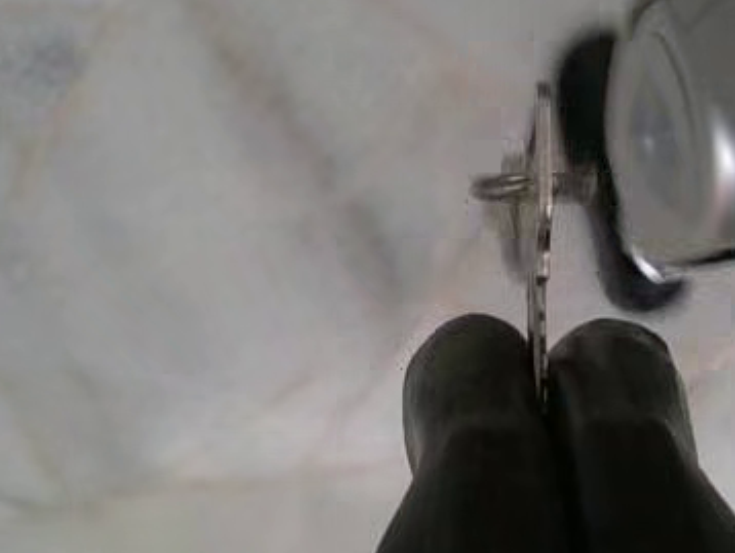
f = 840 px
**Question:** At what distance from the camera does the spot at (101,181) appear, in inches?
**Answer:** 25.7

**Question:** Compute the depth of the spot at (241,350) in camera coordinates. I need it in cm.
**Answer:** 66.4

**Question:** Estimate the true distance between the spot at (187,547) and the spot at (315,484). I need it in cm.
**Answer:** 13.7

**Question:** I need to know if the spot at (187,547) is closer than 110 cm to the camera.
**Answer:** Yes.

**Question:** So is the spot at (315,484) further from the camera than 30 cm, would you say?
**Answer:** Yes.

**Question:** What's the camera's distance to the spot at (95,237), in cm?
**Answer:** 66.6

